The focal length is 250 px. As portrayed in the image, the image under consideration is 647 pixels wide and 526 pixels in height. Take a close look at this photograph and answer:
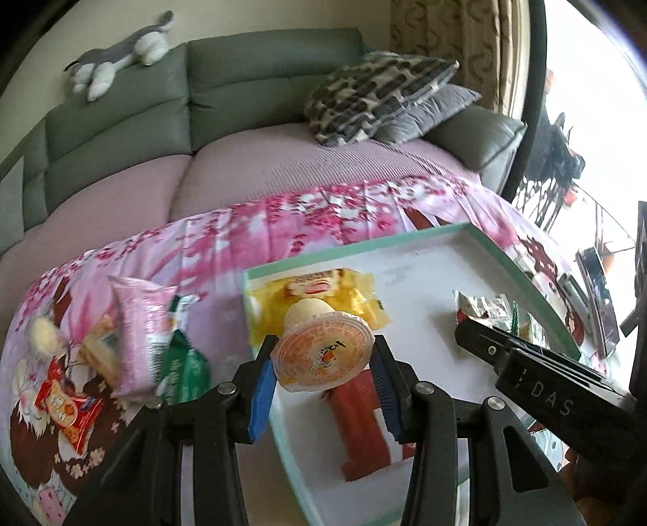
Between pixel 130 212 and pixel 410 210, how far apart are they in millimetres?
553

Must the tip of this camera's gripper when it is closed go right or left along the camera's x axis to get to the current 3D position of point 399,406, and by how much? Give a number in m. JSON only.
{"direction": "right", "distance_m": 0.025}

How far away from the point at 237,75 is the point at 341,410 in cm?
106.1

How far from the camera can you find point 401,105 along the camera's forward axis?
18.12 inches

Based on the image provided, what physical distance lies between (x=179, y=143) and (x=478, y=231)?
3.123 ft

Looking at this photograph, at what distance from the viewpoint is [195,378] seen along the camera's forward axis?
15.6cm

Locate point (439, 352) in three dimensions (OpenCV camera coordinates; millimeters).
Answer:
(102, 65, 193)

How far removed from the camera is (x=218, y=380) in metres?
0.179

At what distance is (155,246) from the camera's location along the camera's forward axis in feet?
0.965

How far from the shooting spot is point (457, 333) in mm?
145

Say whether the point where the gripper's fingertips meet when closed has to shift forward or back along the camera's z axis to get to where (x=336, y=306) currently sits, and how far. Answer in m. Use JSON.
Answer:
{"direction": "forward", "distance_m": 0.053}

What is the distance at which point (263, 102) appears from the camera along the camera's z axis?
28.41 inches

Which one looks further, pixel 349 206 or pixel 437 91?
pixel 437 91

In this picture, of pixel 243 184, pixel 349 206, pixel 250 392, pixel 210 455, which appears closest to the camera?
pixel 210 455

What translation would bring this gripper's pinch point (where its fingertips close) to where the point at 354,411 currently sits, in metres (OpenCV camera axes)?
(0.020, 0.050, 0.011)

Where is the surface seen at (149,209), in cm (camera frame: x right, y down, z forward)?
(-36.9, -14.6, 42.3)

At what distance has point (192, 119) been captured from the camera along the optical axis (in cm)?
69.3

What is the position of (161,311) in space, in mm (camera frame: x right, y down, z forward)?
(-128, 26, 166)

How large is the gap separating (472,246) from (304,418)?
0.929 ft

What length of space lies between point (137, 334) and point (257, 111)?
0.876 m

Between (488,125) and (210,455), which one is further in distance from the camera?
(488,125)

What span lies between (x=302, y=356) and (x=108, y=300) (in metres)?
0.260

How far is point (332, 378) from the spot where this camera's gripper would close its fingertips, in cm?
2.3

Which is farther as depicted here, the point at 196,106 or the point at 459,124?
the point at 196,106

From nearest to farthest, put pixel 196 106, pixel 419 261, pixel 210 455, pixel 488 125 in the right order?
pixel 210 455
pixel 419 261
pixel 488 125
pixel 196 106

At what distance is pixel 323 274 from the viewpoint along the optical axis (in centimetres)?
19.7

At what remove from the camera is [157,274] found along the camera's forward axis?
0.258m
